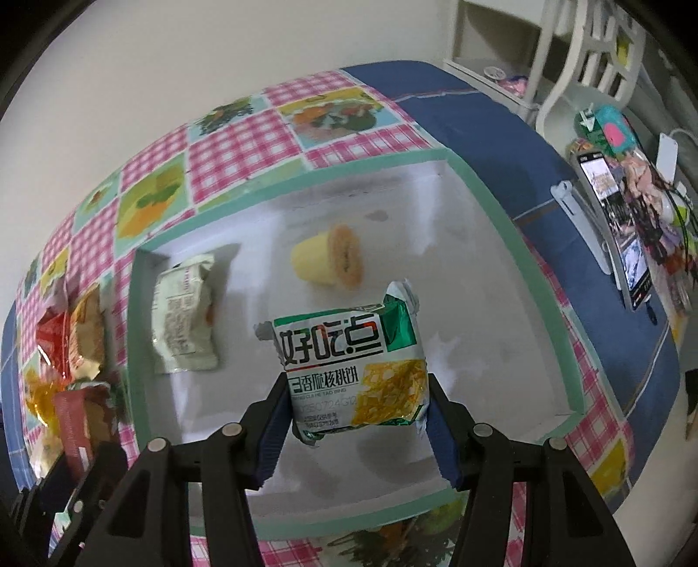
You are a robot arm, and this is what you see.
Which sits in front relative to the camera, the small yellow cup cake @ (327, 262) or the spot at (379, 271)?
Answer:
The small yellow cup cake @ (327, 262).
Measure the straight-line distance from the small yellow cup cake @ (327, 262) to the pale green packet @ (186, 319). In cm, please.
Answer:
10.7 cm.
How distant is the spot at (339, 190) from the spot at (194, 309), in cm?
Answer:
14.4 cm.
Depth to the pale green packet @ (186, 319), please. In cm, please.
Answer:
16.0 cm.
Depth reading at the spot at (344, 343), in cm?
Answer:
10.2 cm.
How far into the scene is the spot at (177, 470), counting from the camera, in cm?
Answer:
5.8 cm.
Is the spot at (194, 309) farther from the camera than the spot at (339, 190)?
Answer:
No.
